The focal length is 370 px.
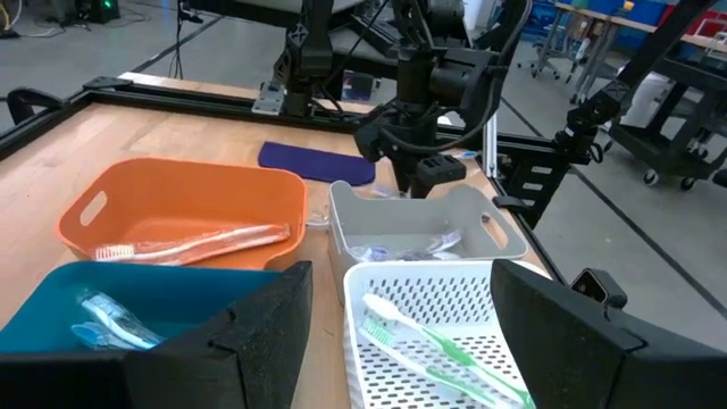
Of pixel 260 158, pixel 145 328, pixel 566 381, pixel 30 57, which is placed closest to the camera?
pixel 566 381

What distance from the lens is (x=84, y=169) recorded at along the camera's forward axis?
486mm

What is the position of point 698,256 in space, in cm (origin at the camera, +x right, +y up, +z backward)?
(181.2, -26.0, -199.1)

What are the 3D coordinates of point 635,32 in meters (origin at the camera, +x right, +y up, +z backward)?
(2.559, 1.676, -3.462)

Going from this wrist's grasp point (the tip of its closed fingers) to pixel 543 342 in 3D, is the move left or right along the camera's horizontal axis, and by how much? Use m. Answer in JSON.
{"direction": "right", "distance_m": 0.029}

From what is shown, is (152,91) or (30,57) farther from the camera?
(30,57)

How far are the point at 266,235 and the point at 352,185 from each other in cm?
19.0

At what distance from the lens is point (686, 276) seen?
179.0cm

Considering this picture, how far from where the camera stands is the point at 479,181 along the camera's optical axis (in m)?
0.65

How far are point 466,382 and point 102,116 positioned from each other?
2.235ft

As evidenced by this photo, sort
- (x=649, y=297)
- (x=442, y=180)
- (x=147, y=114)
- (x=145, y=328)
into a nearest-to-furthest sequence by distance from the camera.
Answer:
(x=145, y=328), (x=442, y=180), (x=147, y=114), (x=649, y=297)

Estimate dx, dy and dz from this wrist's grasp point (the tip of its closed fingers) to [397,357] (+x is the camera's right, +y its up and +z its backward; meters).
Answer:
(0.015, -0.104, -0.193)

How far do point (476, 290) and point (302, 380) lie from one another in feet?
0.56

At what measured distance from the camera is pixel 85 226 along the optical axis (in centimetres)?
33.0

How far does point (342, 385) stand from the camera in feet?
1.01

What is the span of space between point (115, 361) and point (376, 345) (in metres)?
0.31

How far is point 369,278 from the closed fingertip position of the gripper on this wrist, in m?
0.20

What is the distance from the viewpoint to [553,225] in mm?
2013

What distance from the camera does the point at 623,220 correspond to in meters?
2.18

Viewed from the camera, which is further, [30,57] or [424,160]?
[30,57]

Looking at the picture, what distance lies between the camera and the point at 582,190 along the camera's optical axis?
2418 mm

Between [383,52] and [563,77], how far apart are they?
15.355 feet

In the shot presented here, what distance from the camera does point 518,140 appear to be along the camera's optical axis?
2.604 feet

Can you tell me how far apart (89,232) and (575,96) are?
15.628 ft

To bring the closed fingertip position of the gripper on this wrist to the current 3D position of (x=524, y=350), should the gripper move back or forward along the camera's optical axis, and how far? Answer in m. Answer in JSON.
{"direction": "back", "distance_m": 0.022}

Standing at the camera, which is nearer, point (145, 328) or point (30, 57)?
point (145, 328)

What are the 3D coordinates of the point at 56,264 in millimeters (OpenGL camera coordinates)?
(-305, -55, -357)
